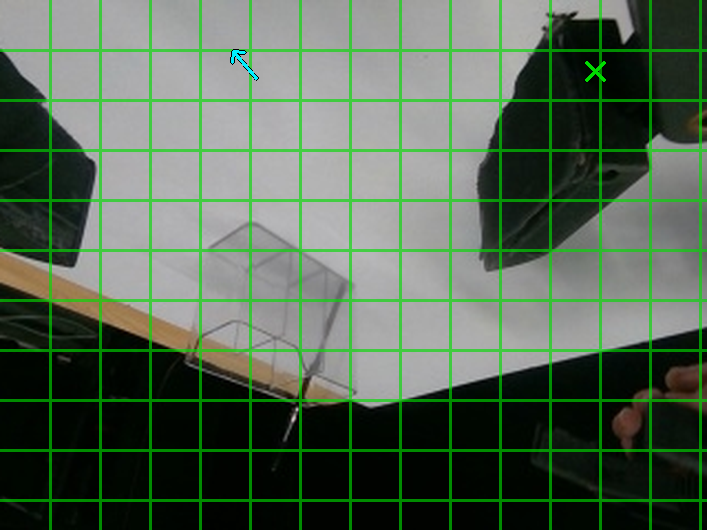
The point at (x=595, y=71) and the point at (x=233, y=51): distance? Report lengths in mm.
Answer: 223
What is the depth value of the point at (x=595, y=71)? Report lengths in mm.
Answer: 70
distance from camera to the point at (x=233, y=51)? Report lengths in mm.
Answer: 251
